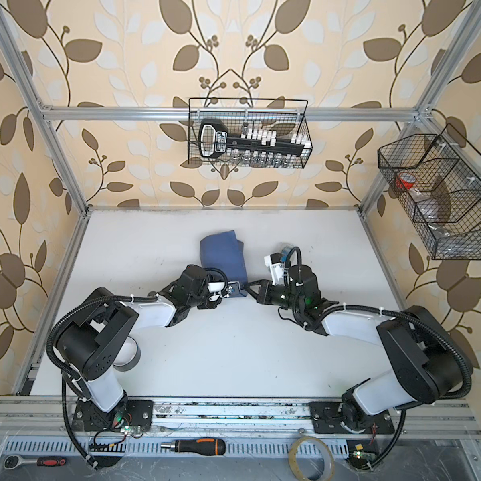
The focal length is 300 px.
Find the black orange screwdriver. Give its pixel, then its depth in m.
(207, 447), 0.690 m
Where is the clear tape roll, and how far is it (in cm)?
(294, 447), 71.2 cm
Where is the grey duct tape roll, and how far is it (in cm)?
(130, 357), 81.0 cm
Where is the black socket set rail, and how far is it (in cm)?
(215, 138), 85.0 cm
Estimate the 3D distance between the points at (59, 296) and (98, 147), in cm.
53.7
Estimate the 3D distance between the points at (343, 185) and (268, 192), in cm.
29.3
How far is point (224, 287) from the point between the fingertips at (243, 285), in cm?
11.6
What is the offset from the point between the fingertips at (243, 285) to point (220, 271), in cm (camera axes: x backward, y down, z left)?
7.9, -5.1, 7.5
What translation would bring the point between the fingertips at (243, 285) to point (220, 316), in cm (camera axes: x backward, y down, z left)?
-4.0, 10.5, 6.8
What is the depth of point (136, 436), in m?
0.727
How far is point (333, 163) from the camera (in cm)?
109.4
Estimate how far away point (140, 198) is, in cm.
123.2
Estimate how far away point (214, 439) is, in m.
0.699
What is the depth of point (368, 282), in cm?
100.2
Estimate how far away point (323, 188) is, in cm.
119.3
